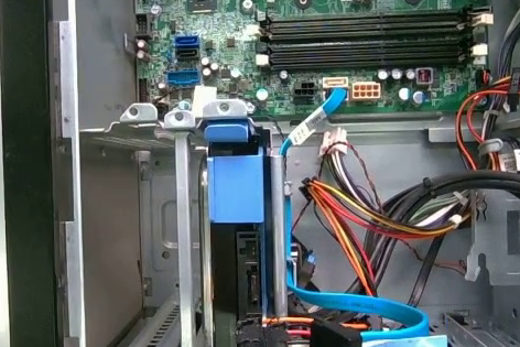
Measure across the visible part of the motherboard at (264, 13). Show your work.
Physical size: about 23.2 cm
Endpoints: (137, 13), (476, 13)
Size in pixels = 476 - 137 = 339 px
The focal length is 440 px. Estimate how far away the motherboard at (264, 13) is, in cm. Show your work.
Distance from the camera = focal length * physical size / size in pixels = 440 * 23.2 / 339 = 30.1 cm
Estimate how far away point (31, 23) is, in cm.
16.0
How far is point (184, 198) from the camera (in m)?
0.176
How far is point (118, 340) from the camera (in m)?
0.253
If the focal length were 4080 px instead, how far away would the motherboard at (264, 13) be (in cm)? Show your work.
Distance from the camera = focal length * physical size / size in pixels = 4080 * 23.2 / 339 = 279.2 cm
